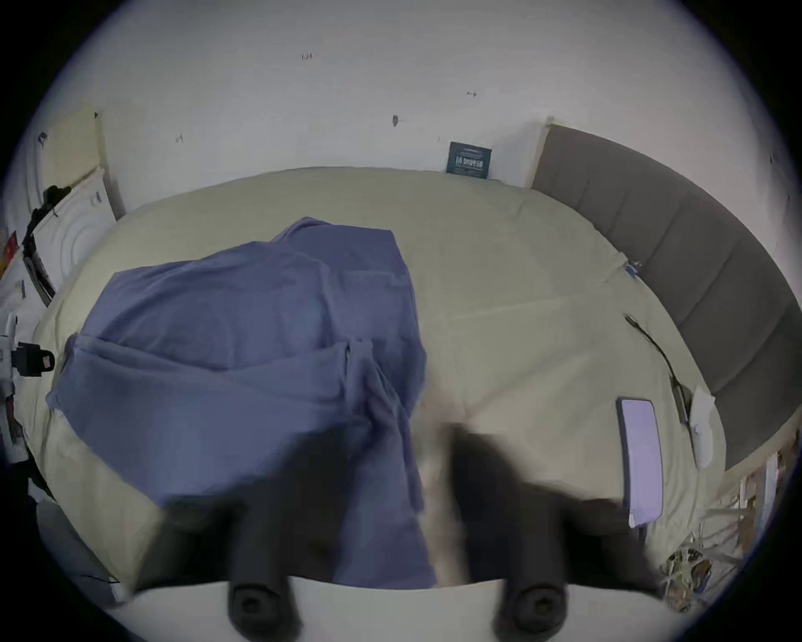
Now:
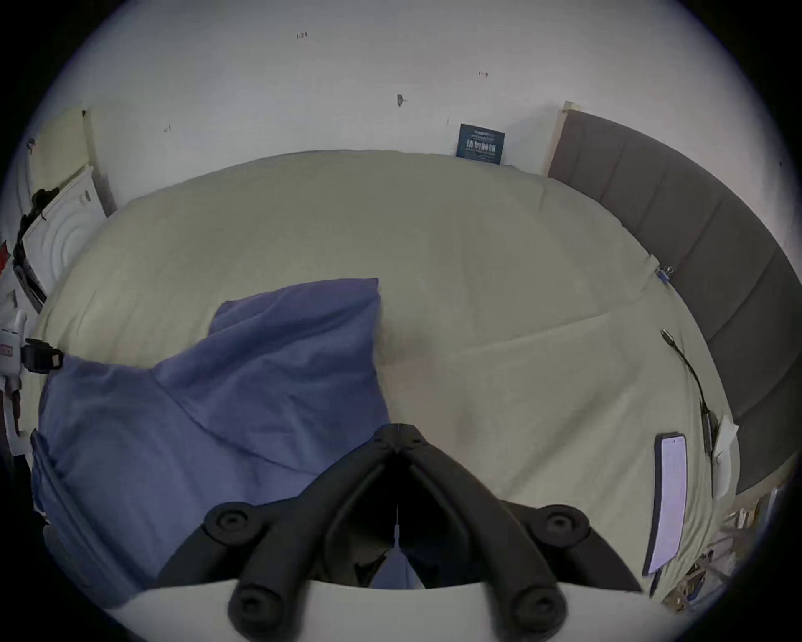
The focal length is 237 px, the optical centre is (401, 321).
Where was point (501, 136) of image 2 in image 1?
[488, 152]
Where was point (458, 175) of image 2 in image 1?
[447, 188]
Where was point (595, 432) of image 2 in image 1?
[546, 385]
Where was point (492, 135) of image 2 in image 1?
[480, 151]
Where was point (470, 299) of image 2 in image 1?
[442, 285]
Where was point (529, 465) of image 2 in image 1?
[485, 402]
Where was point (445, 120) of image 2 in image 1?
[436, 138]
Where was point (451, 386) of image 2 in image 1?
[423, 342]
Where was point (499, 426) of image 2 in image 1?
[460, 370]
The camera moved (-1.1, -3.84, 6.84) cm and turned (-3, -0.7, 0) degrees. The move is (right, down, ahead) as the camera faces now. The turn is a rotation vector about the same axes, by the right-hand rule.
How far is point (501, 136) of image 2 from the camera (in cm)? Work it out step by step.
In image 1: (488, 152)
Lens distortion: too large to triangulate
Depth ≈ 65.2 cm
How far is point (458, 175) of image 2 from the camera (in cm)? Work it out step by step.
In image 1: (447, 188)
Lens distortion: too large to triangulate
Depth ≈ 47.2 cm
